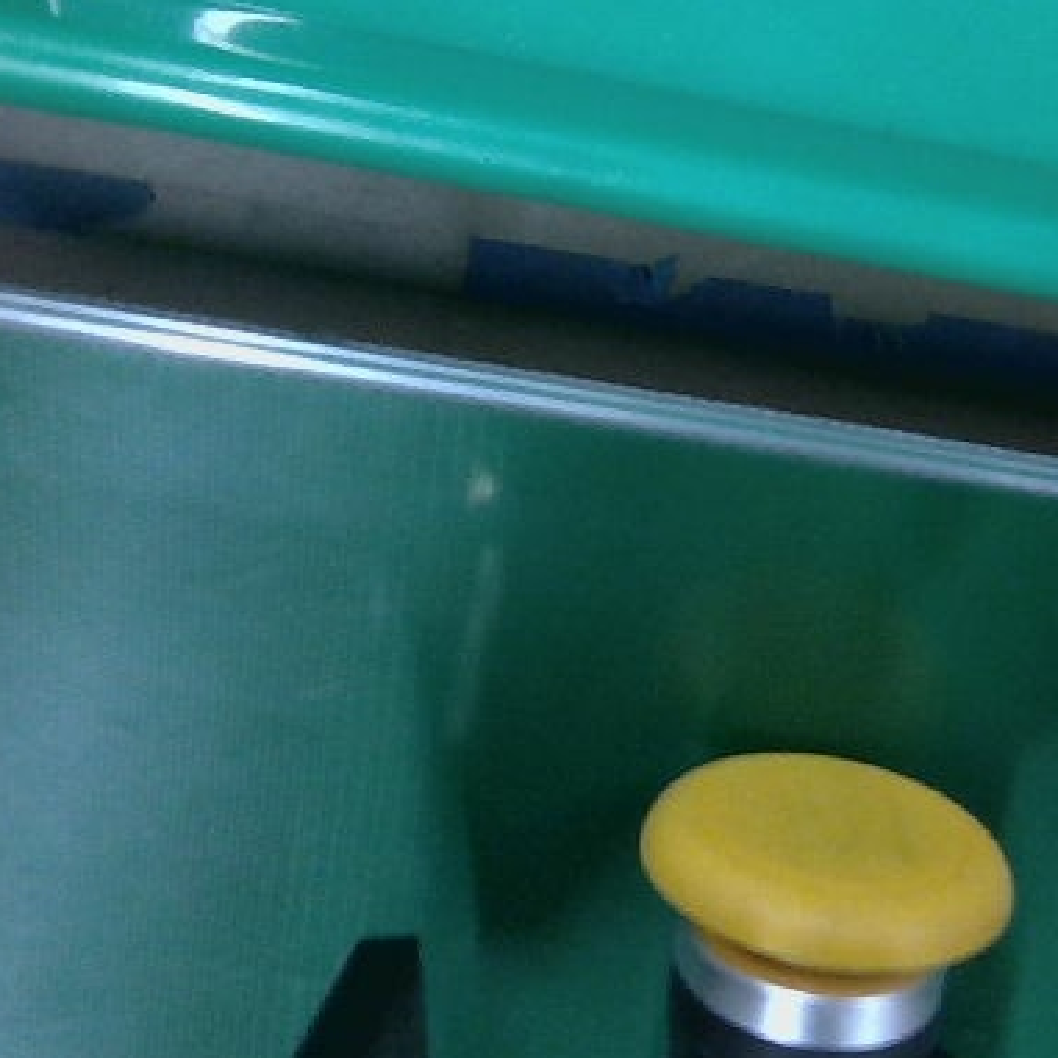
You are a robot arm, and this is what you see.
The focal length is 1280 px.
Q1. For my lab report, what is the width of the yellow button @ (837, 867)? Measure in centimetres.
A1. about 4.1 centimetres

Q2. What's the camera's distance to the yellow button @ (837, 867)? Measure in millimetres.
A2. about 134 millimetres

